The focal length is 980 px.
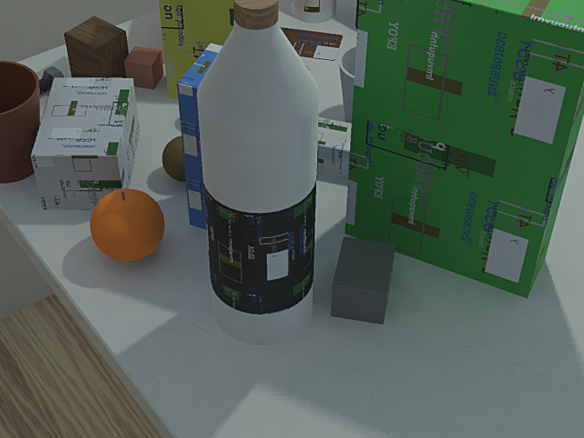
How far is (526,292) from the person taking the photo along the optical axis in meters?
0.871

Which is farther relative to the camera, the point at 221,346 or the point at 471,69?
the point at 221,346

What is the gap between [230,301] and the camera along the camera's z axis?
0.809 m

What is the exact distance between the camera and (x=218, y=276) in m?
0.801

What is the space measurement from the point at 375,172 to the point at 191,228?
19.1 centimetres

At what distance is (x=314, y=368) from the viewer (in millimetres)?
819

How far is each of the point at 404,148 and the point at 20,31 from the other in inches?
32.31

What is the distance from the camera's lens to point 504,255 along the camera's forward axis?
85.5 cm

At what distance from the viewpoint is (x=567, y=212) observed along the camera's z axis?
0.957 m

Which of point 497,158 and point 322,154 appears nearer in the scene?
point 497,158

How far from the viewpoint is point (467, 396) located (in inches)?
31.48

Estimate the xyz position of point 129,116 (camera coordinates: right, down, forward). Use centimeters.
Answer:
(-16.1, -10.1, 97.2)

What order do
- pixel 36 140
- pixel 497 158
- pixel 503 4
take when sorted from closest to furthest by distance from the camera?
pixel 503 4 → pixel 497 158 → pixel 36 140

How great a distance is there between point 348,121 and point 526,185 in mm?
281

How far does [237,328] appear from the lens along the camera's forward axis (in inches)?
32.63

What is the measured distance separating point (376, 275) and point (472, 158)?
128mm

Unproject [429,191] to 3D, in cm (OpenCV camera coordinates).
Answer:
(11.9, -2.4, 84.9)

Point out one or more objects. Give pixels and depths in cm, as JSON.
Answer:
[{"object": "block", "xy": [96, 49], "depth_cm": 104.8}, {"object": "box", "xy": [85, 142], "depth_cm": 92.1}, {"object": "bottle", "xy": [260, 178], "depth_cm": 70.5}]
